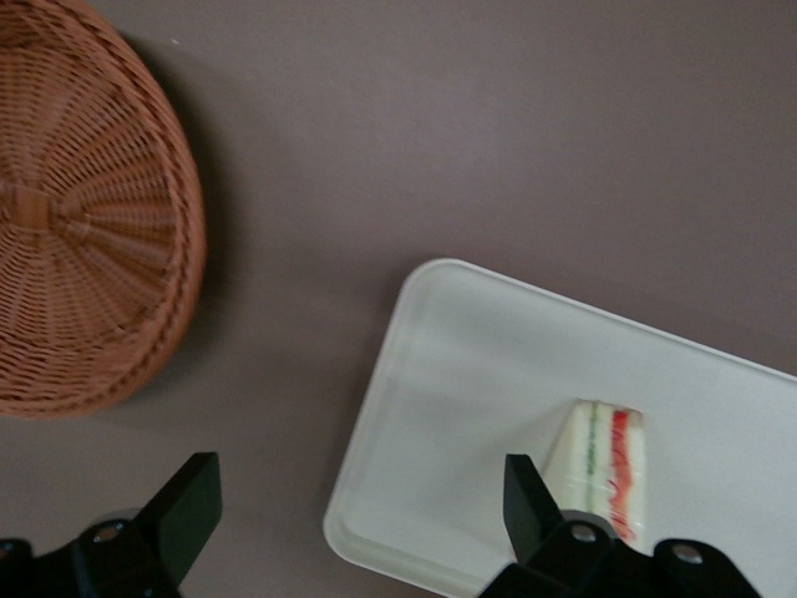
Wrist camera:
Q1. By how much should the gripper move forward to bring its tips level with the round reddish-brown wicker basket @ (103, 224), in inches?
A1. 8.0

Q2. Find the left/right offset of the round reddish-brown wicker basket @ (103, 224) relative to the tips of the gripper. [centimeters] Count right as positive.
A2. -20.4

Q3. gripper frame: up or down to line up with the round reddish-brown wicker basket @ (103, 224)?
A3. up

